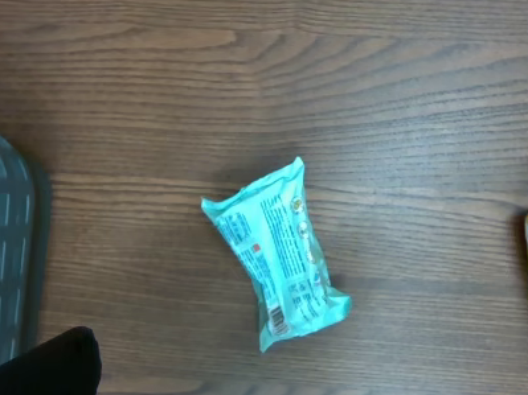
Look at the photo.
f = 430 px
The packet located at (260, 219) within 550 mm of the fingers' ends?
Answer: yes
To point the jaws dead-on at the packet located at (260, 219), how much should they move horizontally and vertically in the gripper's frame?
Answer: left by 42 mm; down by 79 mm
